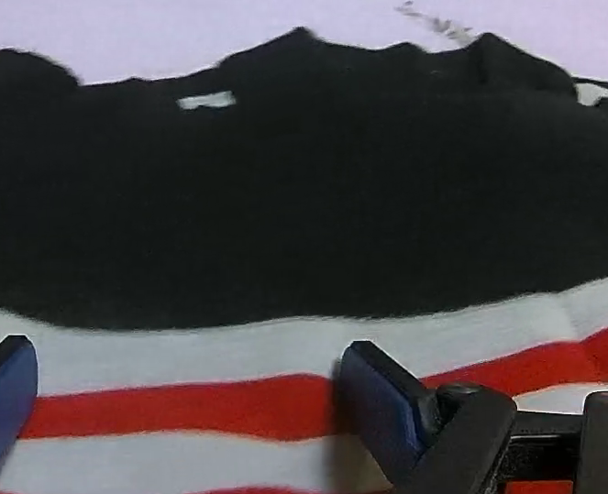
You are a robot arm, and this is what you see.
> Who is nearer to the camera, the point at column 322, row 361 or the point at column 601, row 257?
The point at column 322, row 361
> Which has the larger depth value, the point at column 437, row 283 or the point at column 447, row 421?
The point at column 437, row 283
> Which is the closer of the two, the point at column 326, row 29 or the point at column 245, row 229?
The point at column 245, row 229
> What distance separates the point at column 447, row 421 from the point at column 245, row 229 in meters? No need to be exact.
0.09 m
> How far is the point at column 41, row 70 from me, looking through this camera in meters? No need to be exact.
0.21 m
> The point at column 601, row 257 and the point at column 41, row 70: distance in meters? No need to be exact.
0.19 m
